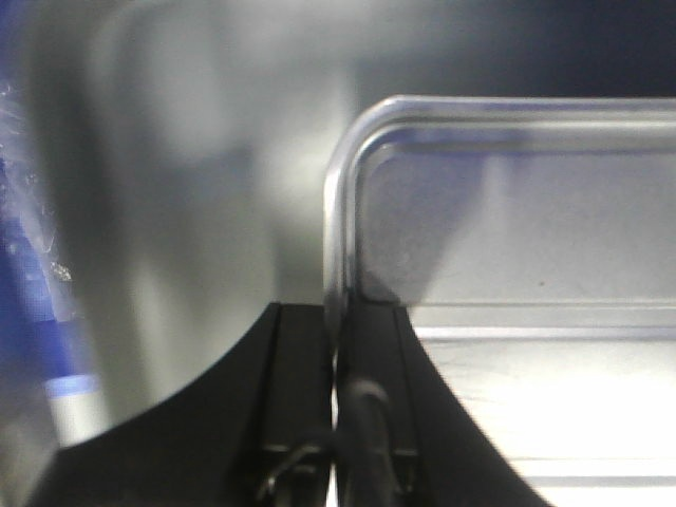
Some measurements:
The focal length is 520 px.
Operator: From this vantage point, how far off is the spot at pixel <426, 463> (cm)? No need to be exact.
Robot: 7 cm
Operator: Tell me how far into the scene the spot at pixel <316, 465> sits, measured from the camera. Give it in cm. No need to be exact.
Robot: 8 cm
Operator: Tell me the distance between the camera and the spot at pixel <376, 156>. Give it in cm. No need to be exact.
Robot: 11 cm
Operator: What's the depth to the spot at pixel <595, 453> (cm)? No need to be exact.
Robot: 14 cm
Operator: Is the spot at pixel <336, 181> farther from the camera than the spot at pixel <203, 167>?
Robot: No
